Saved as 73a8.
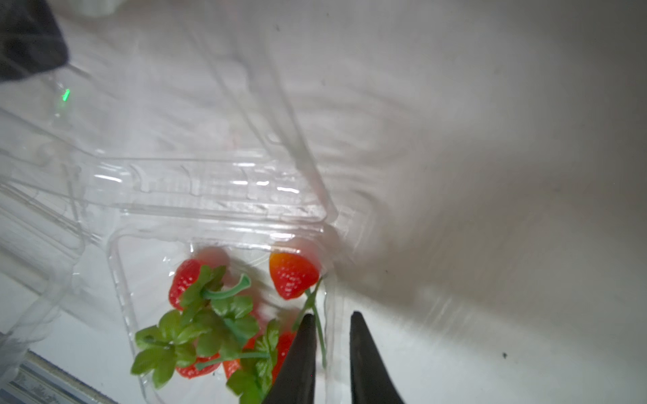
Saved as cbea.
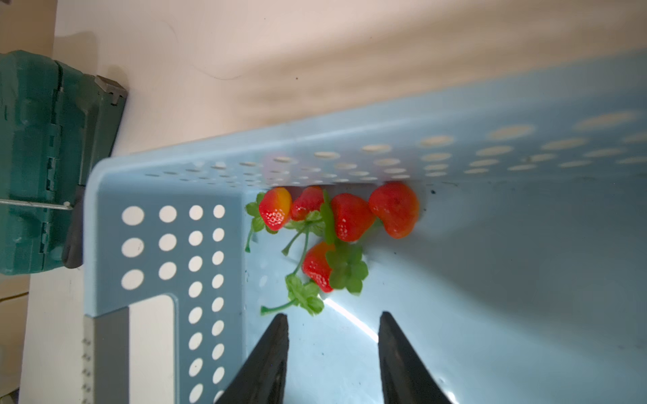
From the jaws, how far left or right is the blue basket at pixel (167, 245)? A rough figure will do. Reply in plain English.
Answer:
It's 91 mm left.
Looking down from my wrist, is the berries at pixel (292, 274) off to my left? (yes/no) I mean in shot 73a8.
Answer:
Yes.
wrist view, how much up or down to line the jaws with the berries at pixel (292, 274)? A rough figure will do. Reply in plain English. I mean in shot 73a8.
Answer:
The berries at pixel (292, 274) is 6 mm up.
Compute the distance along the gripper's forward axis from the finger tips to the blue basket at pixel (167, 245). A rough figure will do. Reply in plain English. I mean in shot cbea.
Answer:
43 mm more.
